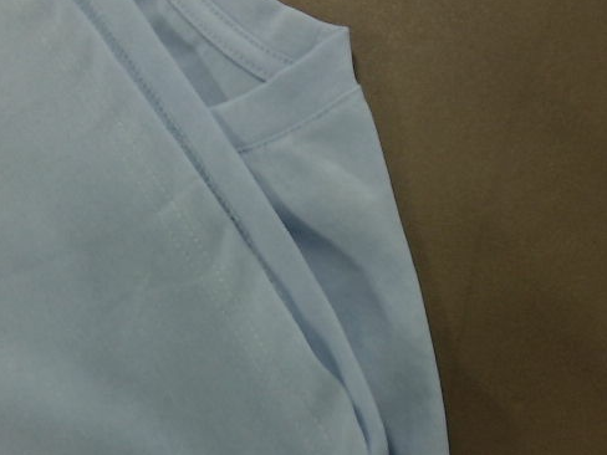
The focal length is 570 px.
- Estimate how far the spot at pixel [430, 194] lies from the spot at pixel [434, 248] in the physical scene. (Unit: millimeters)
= 16
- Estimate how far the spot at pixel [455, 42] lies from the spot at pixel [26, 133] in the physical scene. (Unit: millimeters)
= 153
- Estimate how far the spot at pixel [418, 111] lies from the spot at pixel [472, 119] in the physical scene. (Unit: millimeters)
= 16
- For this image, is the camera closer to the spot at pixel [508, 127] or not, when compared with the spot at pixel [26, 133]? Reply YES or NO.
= YES.
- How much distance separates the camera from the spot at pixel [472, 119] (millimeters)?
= 171
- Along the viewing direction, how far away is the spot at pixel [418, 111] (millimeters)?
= 176
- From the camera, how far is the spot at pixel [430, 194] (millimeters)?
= 171
